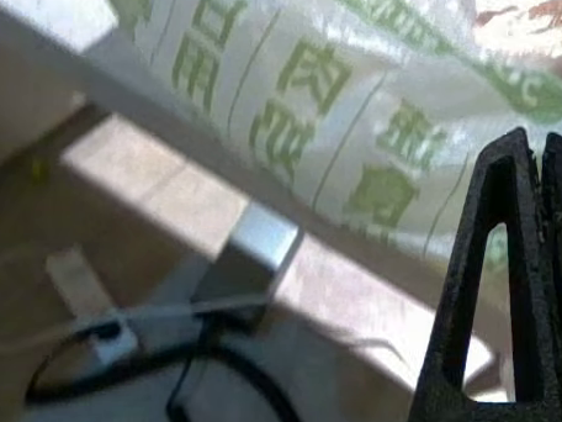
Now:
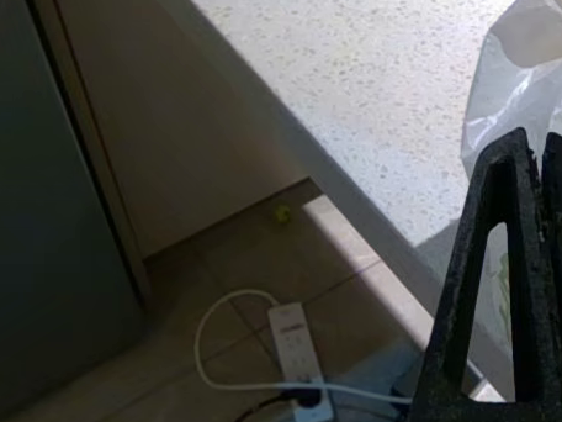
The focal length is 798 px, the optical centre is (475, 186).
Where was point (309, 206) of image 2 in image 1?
[68, 156]
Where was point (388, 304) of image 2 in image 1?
[173, 226]
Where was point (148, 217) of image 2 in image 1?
out of view
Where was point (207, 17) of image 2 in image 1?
out of view
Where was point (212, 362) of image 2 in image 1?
out of view
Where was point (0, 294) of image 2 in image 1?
out of view
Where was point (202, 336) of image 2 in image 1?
out of view
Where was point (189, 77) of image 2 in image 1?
out of view
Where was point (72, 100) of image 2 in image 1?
out of view
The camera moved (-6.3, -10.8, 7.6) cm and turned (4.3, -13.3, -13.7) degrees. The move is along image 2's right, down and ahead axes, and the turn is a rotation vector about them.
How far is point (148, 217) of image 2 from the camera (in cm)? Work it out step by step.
Same point in image 1: out of view, so can't triangulate
Depth ≈ 114.4 cm
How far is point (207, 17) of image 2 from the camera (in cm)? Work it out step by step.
Same point in image 1: out of view, so can't triangulate
Depth ≈ 49.6 cm
